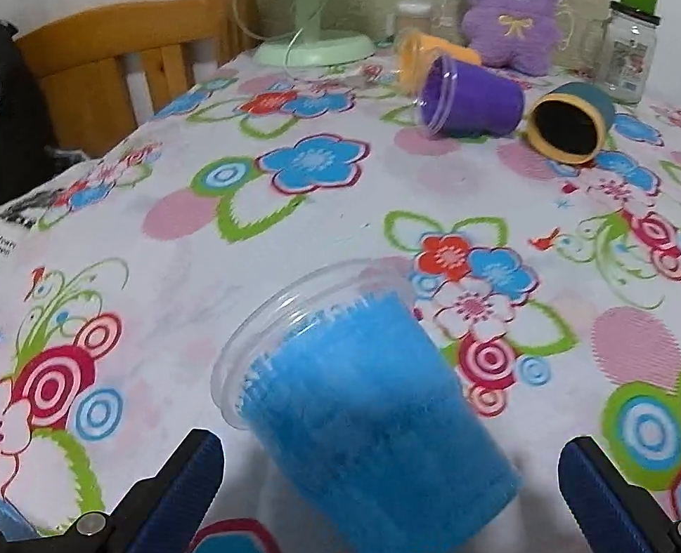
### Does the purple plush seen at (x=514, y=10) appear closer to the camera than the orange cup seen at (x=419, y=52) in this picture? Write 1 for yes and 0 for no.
0

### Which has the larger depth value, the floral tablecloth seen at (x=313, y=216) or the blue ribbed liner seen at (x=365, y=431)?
the floral tablecloth

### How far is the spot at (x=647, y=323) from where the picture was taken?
192 mm

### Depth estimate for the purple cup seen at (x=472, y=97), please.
306 mm

